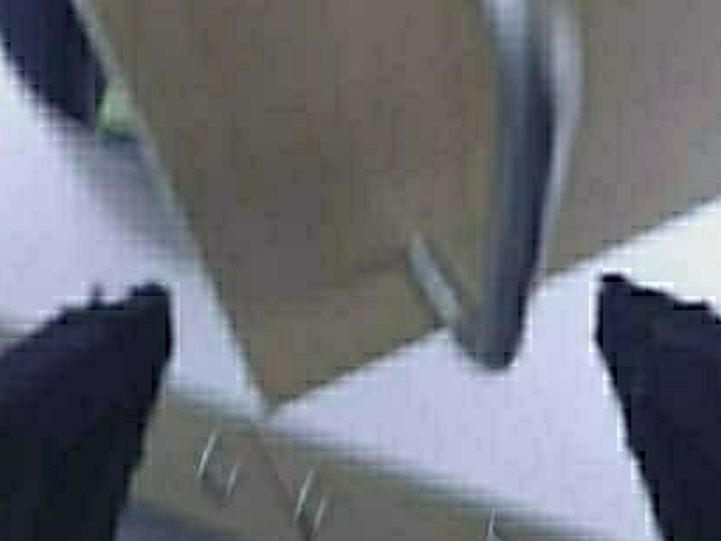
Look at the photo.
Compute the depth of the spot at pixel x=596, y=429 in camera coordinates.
20.2 in
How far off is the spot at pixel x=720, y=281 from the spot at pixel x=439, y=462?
6.4 in
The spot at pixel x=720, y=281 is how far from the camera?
21.3 in
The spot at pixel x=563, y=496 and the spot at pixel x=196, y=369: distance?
7.1 in
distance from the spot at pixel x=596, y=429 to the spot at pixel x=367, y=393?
4.2 in
